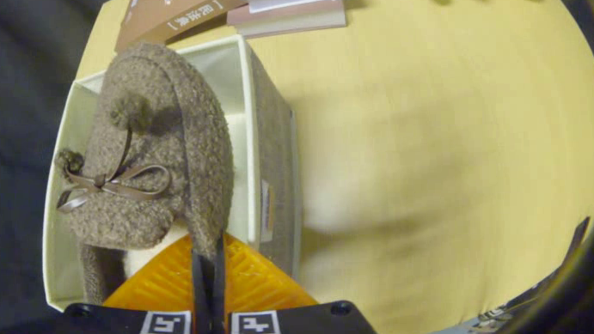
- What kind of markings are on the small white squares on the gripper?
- Black blocky, code-like patterns
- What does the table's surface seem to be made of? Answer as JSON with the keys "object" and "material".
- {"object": "table", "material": "wood or wood-look laminate"}
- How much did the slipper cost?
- Can't tell from the photo
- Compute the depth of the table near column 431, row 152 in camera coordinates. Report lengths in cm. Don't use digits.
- thirty centimetres
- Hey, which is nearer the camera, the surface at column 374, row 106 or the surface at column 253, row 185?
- the surface at column 253, row 185
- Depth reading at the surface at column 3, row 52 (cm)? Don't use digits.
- thirty-four centimetres
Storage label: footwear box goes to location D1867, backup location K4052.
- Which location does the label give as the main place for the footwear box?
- The label gives D1867 as the main location for the footwear box.
